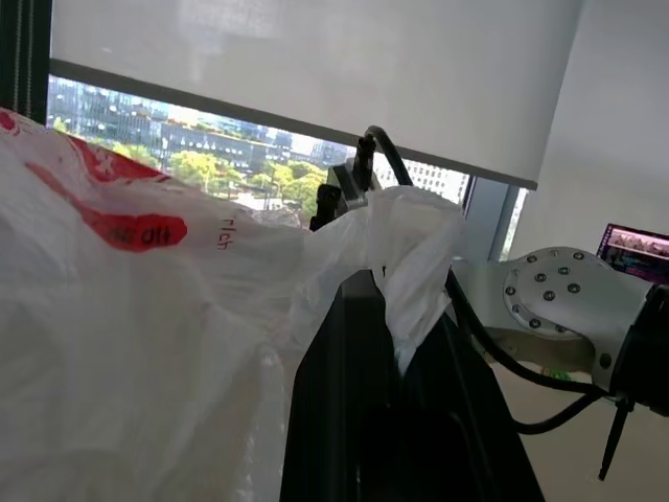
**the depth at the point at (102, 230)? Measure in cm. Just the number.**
17

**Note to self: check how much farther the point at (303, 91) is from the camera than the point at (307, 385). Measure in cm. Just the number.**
74

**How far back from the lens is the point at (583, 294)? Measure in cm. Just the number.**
21

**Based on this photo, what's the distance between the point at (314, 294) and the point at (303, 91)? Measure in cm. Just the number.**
76

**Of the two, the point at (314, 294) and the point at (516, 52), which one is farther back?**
point at (516, 52)

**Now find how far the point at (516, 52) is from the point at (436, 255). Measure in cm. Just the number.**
111

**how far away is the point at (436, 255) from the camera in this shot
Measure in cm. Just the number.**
7

